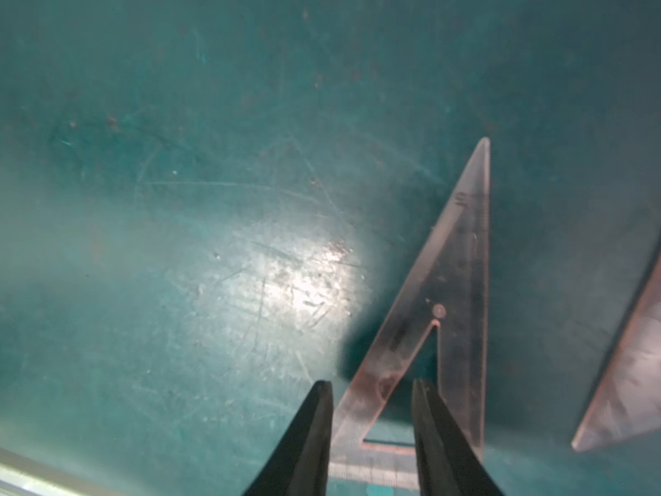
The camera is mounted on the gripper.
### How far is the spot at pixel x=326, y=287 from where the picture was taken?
Close to 105 millimeters.

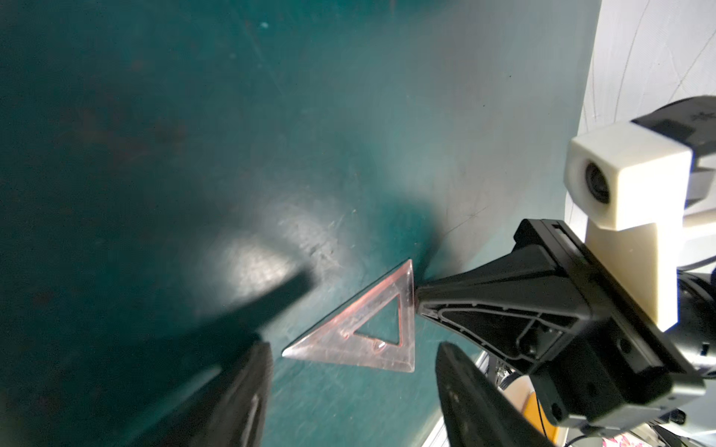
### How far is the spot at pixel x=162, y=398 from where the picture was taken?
Close to 75 millimeters.

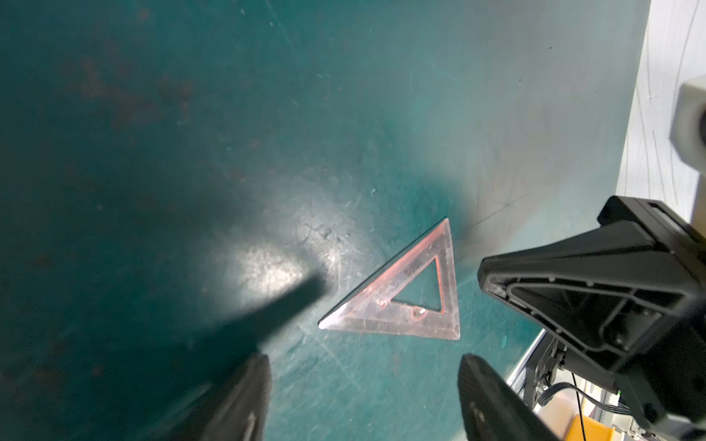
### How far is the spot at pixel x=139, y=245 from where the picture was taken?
Close to 71 millimeters.

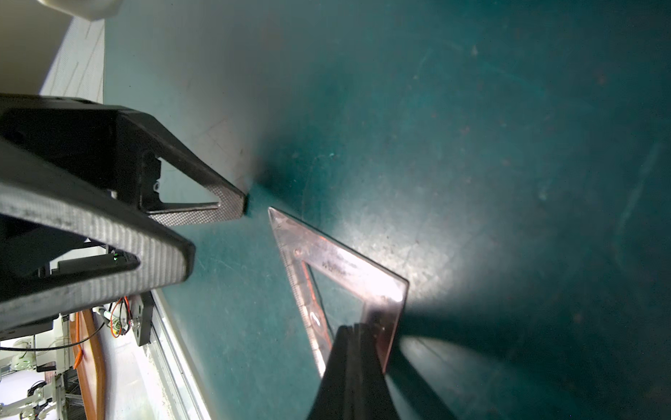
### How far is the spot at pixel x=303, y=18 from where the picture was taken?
Close to 120 millimeters.

